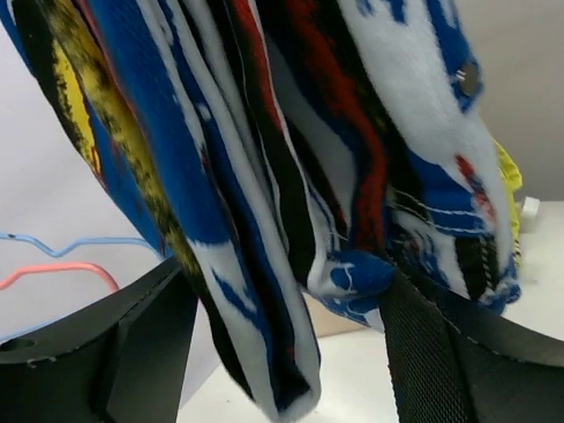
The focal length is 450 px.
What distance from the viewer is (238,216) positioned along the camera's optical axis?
0.09m

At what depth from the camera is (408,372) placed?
0.356 feet

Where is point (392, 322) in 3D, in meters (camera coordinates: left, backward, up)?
(-0.030, -0.123, -0.030)

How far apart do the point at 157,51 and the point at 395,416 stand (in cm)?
40.9

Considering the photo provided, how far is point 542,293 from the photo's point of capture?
41.6cm

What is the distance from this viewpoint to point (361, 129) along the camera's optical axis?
0.14 metres

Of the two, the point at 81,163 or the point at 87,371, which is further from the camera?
the point at 81,163

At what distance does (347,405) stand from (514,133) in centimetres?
36.7

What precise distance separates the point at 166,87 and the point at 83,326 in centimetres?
4.8

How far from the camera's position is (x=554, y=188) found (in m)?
0.54

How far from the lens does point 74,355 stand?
6.8 centimetres

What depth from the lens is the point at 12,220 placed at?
540mm

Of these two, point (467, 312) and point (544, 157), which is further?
point (544, 157)

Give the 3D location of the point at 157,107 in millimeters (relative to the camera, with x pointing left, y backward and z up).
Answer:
(22, -80, 18)

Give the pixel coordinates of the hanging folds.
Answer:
(275, 155)

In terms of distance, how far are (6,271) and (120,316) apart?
536 millimetres

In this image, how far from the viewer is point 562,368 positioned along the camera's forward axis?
1.86 inches

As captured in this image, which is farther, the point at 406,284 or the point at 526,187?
the point at 526,187
